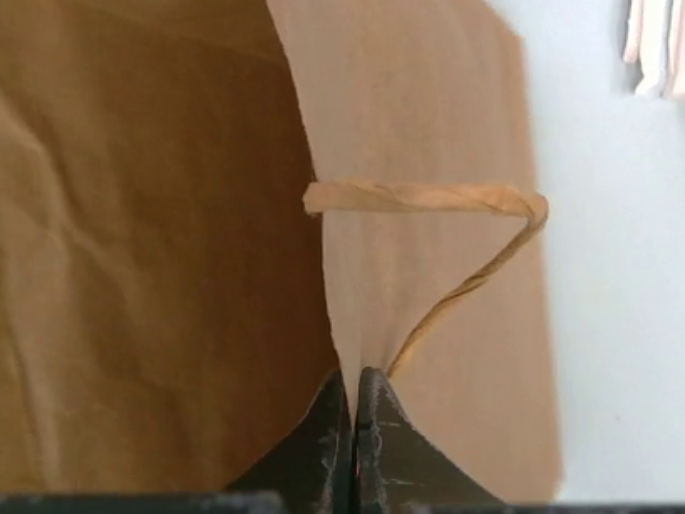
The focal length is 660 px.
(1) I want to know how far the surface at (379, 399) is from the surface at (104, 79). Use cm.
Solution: 23.9
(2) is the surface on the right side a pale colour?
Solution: yes, it's whitish
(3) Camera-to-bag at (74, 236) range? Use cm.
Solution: 29.7
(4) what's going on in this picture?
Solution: a dark two-fingered gripper is at the edge of a brown paper bag with a twisted paper handle, on a pale surface.
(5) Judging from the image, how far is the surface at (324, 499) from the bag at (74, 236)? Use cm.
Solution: 25.3
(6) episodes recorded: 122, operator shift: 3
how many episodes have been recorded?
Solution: 122 episodes have been recorded.
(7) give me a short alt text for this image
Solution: gripper jaws at the rim of a brown paper bag with a twisted handle.
